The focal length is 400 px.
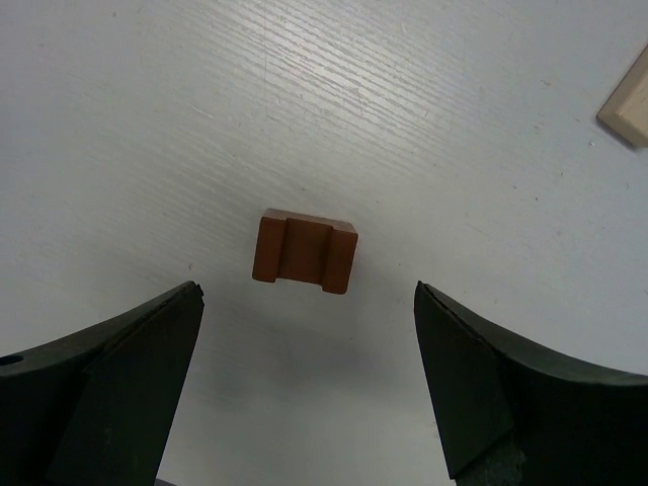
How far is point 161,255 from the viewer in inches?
8.12

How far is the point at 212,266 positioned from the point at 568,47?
0.687 feet

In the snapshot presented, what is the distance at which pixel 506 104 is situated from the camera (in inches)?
7.75

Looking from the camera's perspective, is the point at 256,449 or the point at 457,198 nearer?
the point at 457,198

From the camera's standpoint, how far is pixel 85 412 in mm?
77

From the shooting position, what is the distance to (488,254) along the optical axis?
215mm

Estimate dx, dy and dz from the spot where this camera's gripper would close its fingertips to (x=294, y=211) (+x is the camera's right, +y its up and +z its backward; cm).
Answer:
(-0.9, 3.6, -5.5)

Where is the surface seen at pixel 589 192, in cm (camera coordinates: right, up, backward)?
(14.2, 3.0, -20.9)

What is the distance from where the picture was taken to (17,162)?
0.192 meters

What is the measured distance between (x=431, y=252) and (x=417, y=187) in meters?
0.036

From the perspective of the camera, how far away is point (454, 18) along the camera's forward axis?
0.611 ft

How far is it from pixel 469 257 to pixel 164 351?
162mm

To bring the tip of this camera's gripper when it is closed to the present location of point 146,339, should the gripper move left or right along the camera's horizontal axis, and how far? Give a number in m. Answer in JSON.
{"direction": "left", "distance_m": 0.040}

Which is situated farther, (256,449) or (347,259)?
(256,449)

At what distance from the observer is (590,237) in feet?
0.706

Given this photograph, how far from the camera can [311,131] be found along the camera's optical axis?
195 mm

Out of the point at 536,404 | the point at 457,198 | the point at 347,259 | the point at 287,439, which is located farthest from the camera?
the point at 287,439

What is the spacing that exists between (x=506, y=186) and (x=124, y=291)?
0.209 meters

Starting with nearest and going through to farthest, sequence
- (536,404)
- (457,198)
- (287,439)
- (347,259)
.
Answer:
(536,404) < (347,259) < (457,198) < (287,439)

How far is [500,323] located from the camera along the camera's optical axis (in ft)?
0.737

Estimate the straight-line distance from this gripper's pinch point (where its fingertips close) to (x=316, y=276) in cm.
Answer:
4.1

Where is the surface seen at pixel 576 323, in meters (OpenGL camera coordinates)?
(0.146, -0.043, -0.227)

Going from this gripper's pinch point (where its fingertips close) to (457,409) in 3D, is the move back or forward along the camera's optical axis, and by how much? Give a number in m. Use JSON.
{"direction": "back", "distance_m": 0.046}

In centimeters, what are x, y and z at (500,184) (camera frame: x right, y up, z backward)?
(9.2, 3.4, -20.6)

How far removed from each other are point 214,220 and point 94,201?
60mm

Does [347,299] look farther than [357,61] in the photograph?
Yes

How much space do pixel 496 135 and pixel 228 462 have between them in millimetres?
240
